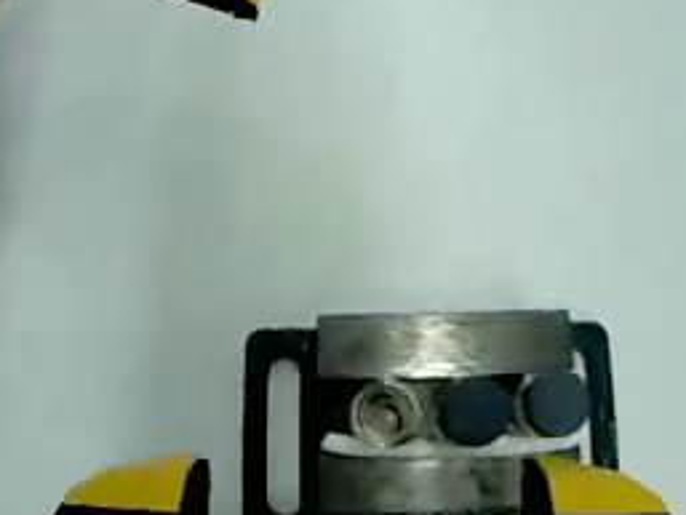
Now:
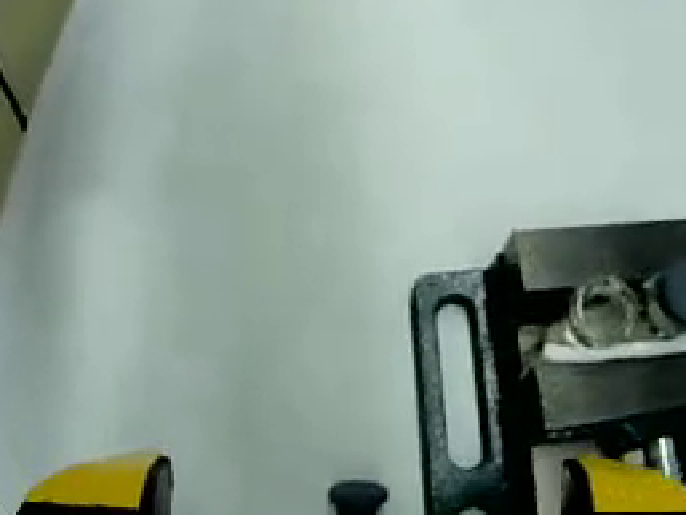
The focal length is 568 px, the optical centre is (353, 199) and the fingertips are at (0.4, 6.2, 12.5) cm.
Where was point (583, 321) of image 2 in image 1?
[363, 418]
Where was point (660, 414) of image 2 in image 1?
[445, 514]
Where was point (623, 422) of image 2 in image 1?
out of view
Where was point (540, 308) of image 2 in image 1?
[338, 391]
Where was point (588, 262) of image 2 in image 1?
[384, 357]
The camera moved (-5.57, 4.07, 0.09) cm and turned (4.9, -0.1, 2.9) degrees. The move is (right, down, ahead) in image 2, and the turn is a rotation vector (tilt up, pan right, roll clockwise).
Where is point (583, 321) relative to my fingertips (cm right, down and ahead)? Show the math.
Same point in image 1: (363, 418)
Lens distortion: large, but it has little effect on this depth
With the camera's turn undone = (363, 418) rotated by (-4.9, 0.1, -2.9) degrees = (377, 475)
Parallax in x = 377 - 583 = -206 px
Pixels from centre = 377 - 353 = 24 px
Depth = (focal length * move right - pixels from centre * move ahead) / parallax = (568 * (-5.57) - 24 * 0.09) / (-206) = (-3163.76 - 2.16) / (-206) = -3165.92 / (-206) = 15.4 cm
Right of the camera ≈ 6.7 cm
Down from the camera ≈ 3.6 cm
Offset = (right, down, depth) - fingertips = (6.7, 3.6, 15.4) - (0.4, 6.2, 12.5) = (6.3, -2.6, 2.9) cm
Between the fingers? no
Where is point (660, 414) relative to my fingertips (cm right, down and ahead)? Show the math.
Same point in image 1: (445, 514)
Lens distortion: too large to triangulate
Estimated depth ≈ 13.5 cm
Right of the camera ≈ 8.6 cm
Down from the camera ≈ 6.1 cm
Offset = (right, down, depth) - fingertips = (8.6, 6.1, 13.5) - (0.4, 6.2, 12.5) = (8.2, -0.1, 1.0) cm
Between the fingers? no
